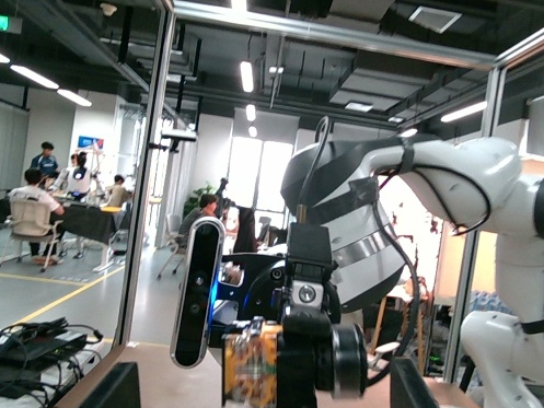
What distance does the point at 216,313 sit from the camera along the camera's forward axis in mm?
312

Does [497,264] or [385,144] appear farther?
[497,264]

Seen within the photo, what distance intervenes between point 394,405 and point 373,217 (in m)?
0.345

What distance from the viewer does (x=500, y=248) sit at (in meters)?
0.784

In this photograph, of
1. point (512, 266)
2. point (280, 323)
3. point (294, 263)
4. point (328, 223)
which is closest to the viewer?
point (280, 323)

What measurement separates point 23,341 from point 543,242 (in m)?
1.351

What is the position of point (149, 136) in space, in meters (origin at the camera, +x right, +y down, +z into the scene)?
(-0.404, -0.224, 1.425)

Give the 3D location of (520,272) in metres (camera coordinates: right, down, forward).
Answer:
(0.462, 0.128, 0.760)

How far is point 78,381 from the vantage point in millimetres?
1219

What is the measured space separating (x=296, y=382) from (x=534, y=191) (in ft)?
1.926

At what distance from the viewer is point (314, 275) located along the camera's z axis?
0.306 meters

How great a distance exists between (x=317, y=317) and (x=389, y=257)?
8.96 inches

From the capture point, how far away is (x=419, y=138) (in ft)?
2.060

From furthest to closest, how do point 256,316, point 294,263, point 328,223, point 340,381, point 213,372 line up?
1. point 213,372
2. point 328,223
3. point 294,263
4. point 256,316
5. point 340,381

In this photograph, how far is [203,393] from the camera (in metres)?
1.216

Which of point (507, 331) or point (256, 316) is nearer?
point (256, 316)

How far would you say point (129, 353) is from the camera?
4.695ft

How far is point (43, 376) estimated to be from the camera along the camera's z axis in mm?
1169

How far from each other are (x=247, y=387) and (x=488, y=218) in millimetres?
582

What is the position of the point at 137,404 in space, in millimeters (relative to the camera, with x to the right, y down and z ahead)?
(-47, 71, 151)

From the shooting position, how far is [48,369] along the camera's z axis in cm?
120.7

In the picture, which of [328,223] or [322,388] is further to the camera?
[328,223]

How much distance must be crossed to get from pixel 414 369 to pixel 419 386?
1.5 cm
